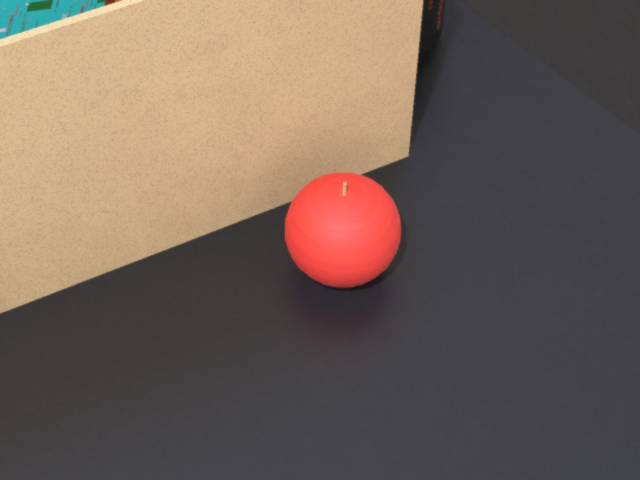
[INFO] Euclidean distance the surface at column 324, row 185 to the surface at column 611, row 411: 9.2 in
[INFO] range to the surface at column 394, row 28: 35.0 in
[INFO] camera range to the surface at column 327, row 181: 34.8 in
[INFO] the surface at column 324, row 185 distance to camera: 34.7 in
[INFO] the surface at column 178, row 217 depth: 36.1 in
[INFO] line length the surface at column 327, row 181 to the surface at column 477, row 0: 51.4 in
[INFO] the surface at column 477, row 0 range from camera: 83.5 in
